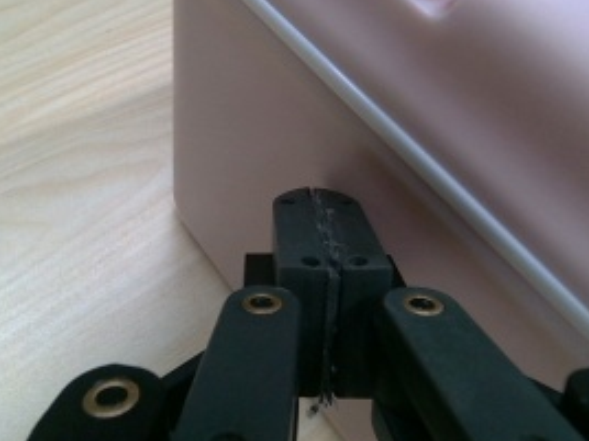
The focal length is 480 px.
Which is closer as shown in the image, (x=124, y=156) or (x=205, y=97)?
(x=205, y=97)

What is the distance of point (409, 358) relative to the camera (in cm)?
6.5

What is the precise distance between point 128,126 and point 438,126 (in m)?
0.184

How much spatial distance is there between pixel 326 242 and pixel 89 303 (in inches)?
5.07

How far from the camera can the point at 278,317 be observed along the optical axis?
7.0 cm

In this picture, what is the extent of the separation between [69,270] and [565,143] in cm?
17.6

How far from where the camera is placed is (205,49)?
0.463ft

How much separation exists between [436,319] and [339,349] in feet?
0.063

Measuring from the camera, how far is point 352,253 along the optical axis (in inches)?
3.36

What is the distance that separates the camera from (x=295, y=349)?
0.064 m

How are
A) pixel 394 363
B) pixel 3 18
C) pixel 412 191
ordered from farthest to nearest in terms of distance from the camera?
pixel 3 18 → pixel 412 191 → pixel 394 363

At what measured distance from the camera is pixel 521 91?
0.074 meters

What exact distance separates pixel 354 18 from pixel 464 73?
2.4cm

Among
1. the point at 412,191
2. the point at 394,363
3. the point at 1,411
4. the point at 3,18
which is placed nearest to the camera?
the point at 394,363

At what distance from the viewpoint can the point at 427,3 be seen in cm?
8.0

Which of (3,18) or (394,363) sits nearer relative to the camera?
(394,363)

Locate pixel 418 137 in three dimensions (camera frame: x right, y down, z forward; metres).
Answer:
(0.022, -0.015, 0.085)

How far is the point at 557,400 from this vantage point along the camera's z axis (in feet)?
0.208

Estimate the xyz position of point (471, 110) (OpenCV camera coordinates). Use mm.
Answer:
(29, -18, 79)

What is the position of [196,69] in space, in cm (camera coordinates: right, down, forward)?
(-3.2, -5.0, 15.4)

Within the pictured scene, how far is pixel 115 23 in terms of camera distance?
26.5 cm

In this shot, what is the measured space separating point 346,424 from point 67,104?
0.631 ft

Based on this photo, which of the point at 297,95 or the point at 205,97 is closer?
the point at 297,95
